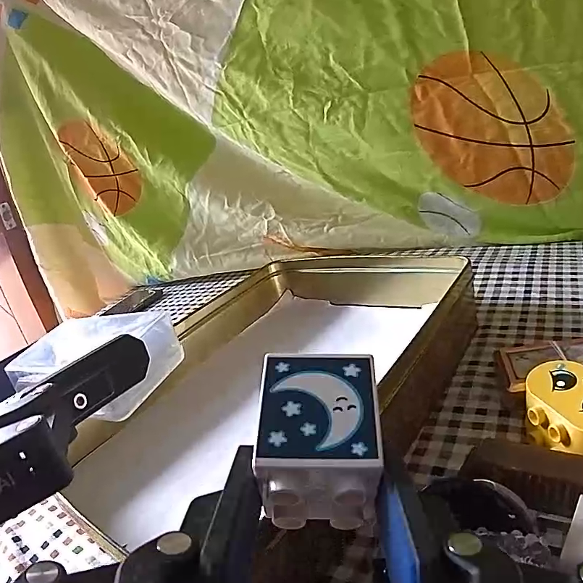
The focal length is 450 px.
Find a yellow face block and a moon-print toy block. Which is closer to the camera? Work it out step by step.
Yellow face block: pixel (577, 412), depth ≈ 17.4 cm
Moon-print toy block: pixel (319, 431), depth ≈ 10.7 cm
Depths: 10.7 < 17.4
Answer: moon-print toy block
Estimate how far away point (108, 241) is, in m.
0.63
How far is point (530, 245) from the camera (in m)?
0.43
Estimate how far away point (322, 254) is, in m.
0.54
